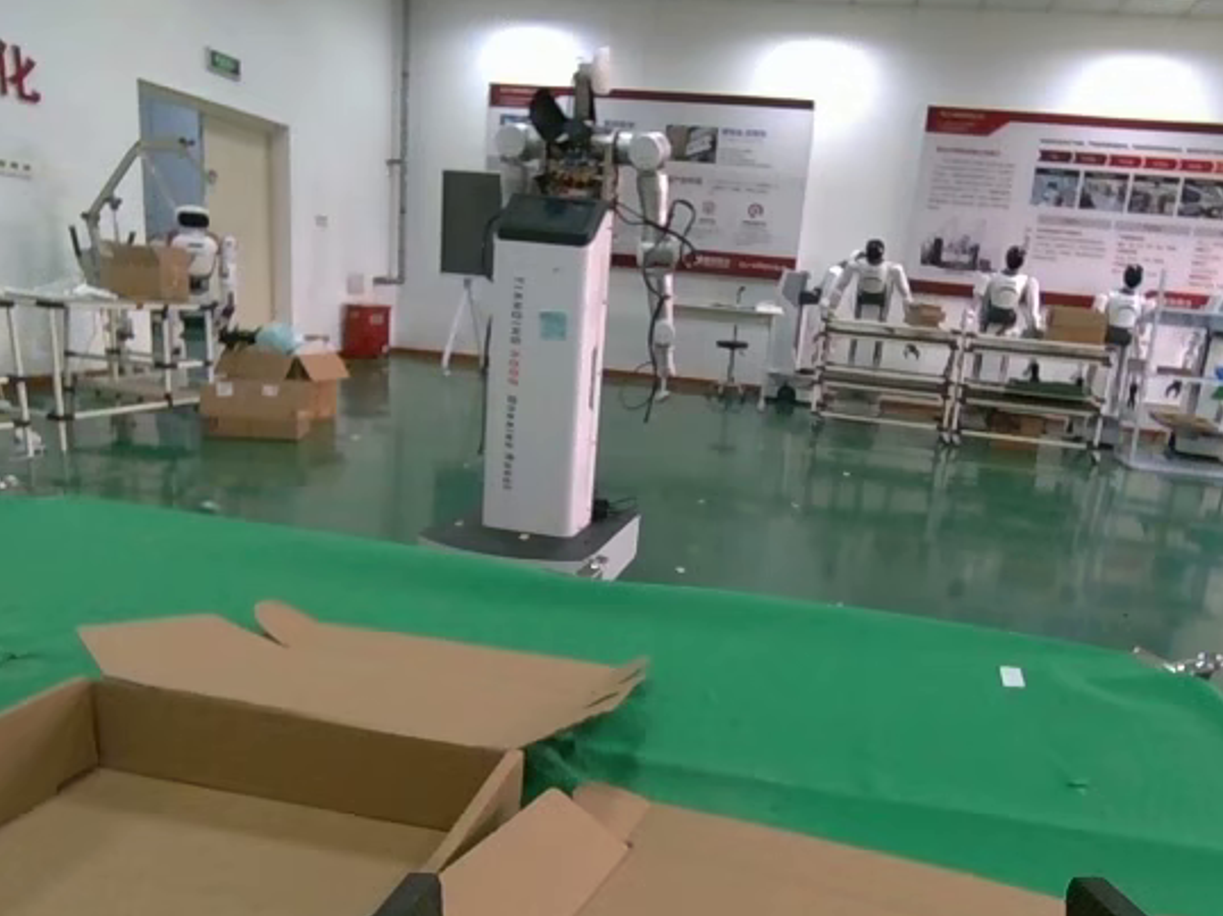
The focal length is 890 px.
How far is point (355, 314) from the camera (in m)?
6.949
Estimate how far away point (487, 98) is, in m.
6.659
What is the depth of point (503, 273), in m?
2.469
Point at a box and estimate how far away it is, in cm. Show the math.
Pixel: (269, 396)
Endpoints: (203, 392), (337, 396)
Size in pixels = √((337 - 203)² + (396 - 392)²) = 134 px
True size ≈ 73.9 cm
Distance = focal length × true size / size in pixels = 890 × 73.9 / 134 = 490.8 cm
